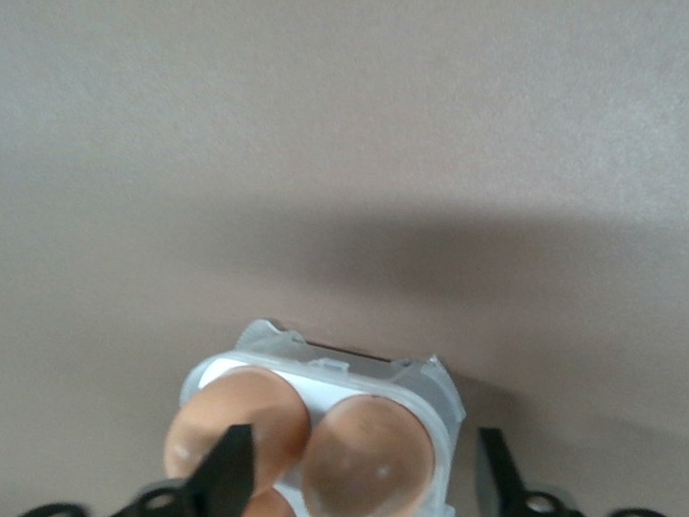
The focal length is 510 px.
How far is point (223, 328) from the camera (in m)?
0.218
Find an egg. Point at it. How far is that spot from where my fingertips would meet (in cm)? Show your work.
Where the fingertips would meet: pixel (368, 448), depth ≈ 16.4 cm
Egg: pixel (367, 459), depth ≈ 14.7 cm
Forward = object depth − fingertip depth = 14.7 − 16.4 = -1.7 cm
Right of the fingertips ≈ 0.1 cm
Down from the fingertips ≈ -0.3 cm
Straight-line distance = √(forward² + right² + down²) = √((-1.7)² + 0.1² + (-0.3)²) = 1.7 cm
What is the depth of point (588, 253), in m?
0.174
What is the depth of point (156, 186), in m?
0.217
